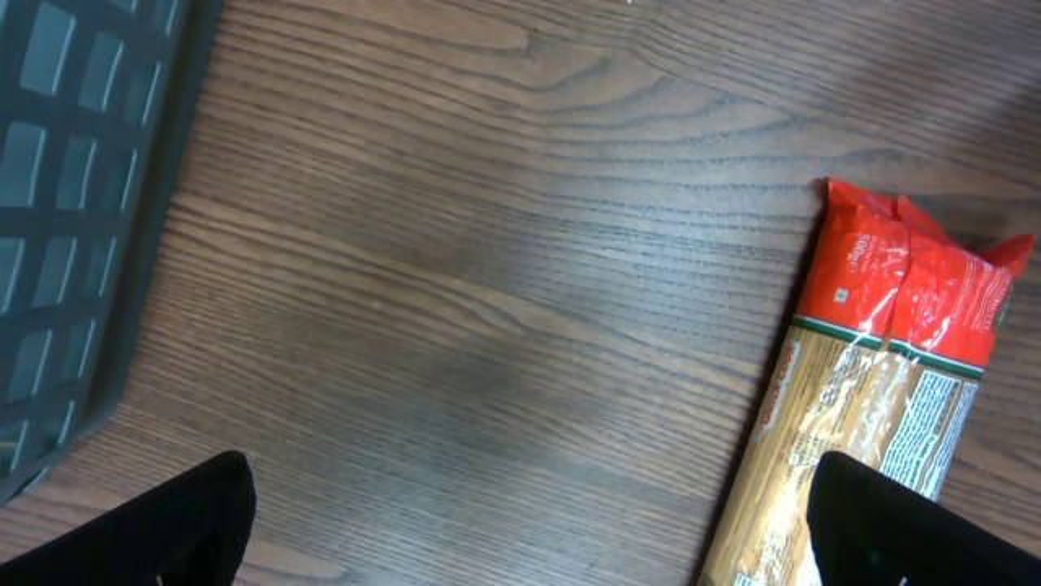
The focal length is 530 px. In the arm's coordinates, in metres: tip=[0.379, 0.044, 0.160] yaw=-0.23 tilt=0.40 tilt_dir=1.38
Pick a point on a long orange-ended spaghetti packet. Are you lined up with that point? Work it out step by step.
Long orange-ended spaghetti packet: pixel (890, 339)
Going straight down, the gripper lands at: (524, 343)
Error right in the image ≈ 0.156 m
Error up in the image ≈ 0.008 m
Image right, in the arm's axes = (cos(yaw), sin(yaw)) = (cos(-0.23), sin(-0.23)) = (0.974, -0.228)
Image up, in the arm's axes = (-sin(yaw), cos(yaw)) = (0.228, 0.974)
Move = error right × image right + error up × image up = 0.156 × (0.974, -0.228) + 0.008 × (0.228, 0.974) = (0.154, -0.028) m
New position = tip + move = (0.379, 0.044) + (0.154, -0.028) = (0.533, 0.016) m
Length of the move = √(0.154² + (-0.028)²) = 0.157 m
Lined up (within 0.02 m)? 0.157 ≥ 0.02, so no
